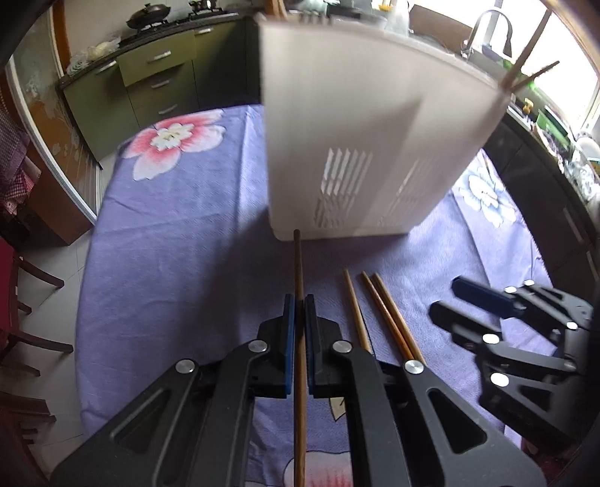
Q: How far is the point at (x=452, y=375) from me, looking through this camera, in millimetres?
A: 139
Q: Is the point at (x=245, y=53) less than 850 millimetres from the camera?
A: No
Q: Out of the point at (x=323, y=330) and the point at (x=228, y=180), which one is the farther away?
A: point at (x=228, y=180)
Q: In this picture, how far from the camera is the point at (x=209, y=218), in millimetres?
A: 194
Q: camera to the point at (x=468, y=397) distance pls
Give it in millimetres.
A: 127
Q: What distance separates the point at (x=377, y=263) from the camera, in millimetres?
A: 185
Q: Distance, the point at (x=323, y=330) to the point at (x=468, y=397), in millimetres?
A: 174
